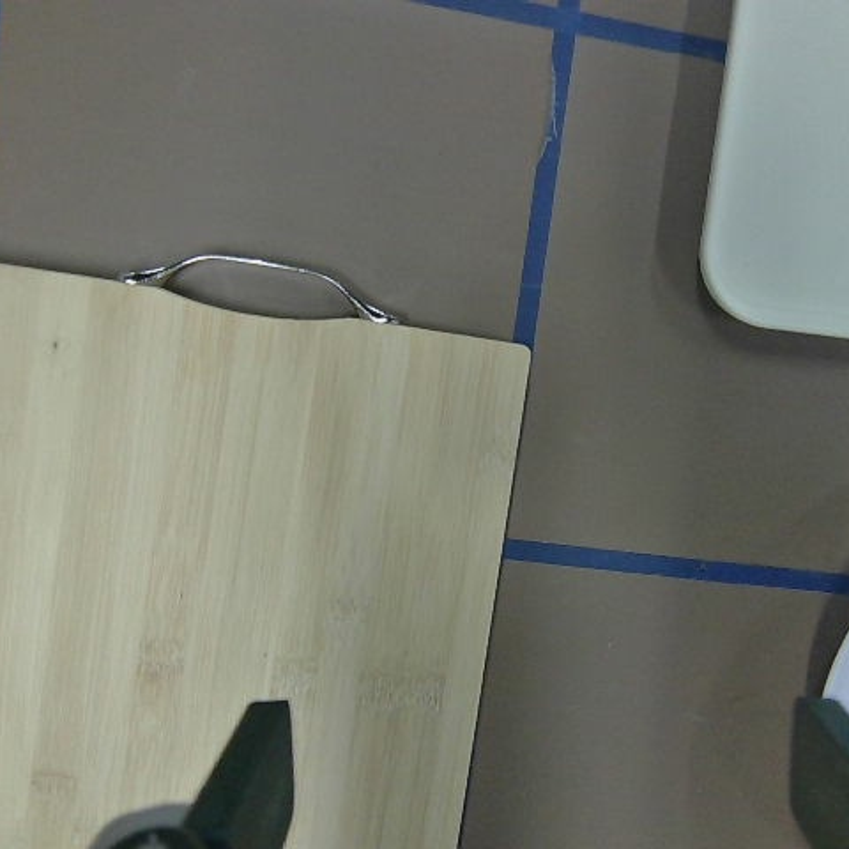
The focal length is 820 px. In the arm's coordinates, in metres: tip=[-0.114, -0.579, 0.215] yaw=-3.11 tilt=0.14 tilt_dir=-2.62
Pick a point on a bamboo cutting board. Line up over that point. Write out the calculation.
Bamboo cutting board: pixel (202, 512)
Spot straight below the gripper: (445, 535)
Gap right in the picture ≈ -0.106 m
Gap up in the picture ≈ 0.015 m
Picture right, in the arm's axes = (cos(yaw), sin(yaw)) = (cos(-3.11), sin(-3.11)) = (-1.000, -0.032)
Picture up, in the arm's axes = (-sin(yaw), cos(yaw)) = (0.032, -1.000)
Move = gap right * picture right + gap up * picture up = -0.106 * (-1.000, -0.032) + 0.015 * (0.032, -1.000) = (0.106, -0.012) m
Goal = tip + move = (-0.114, -0.579) + (0.106, -0.012) = (-0.008, -0.591) m
Length of the move = sqrt(0.106^2 + (-0.012)^2) = 0.107 m
Lined up already (within 0.02 m)? 0.107 >= 0.02, so no
